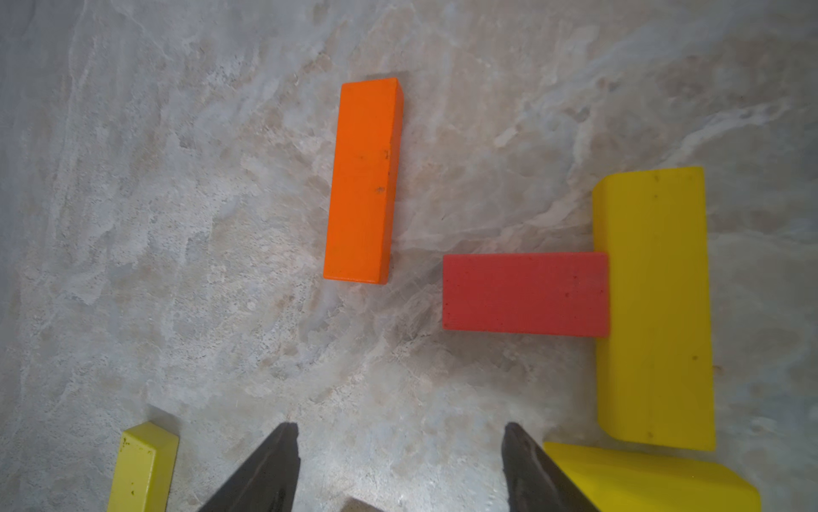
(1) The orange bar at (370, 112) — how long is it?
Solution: Approx. 91 mm
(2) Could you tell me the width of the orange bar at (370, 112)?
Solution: Approx. 31 mm
